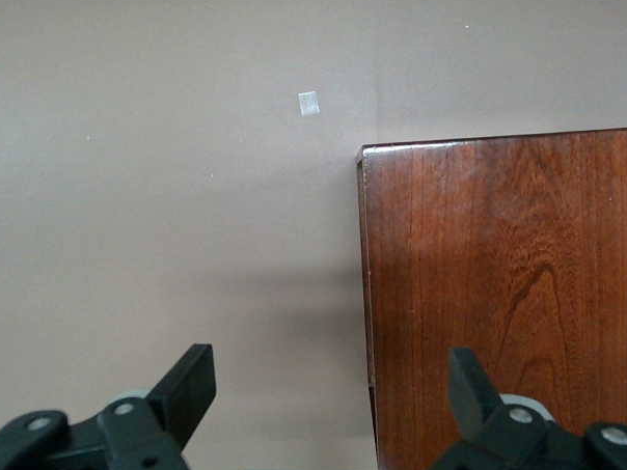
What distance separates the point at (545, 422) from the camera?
0.093 meters
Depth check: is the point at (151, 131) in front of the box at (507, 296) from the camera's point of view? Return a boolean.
false
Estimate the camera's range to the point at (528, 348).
0.360 meters
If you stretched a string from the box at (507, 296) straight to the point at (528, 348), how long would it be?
0.055 meters
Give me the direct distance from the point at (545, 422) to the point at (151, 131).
0.575 meters
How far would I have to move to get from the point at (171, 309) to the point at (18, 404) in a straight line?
0.299 meters
